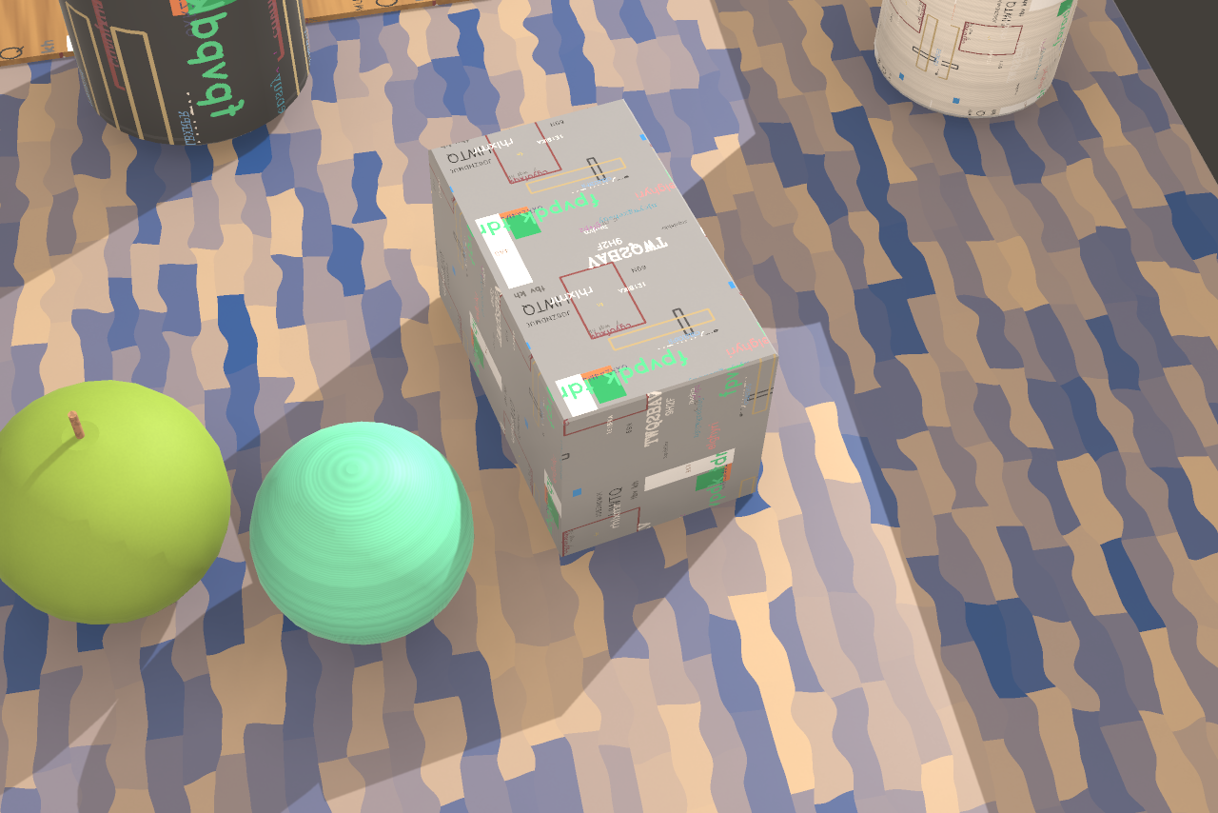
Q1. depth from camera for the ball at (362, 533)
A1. 18.5 inches

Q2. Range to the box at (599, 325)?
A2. 19.7 inches

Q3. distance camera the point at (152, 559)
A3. 18.9 inches

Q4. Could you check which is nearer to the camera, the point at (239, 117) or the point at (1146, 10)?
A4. The point at (239, 117)

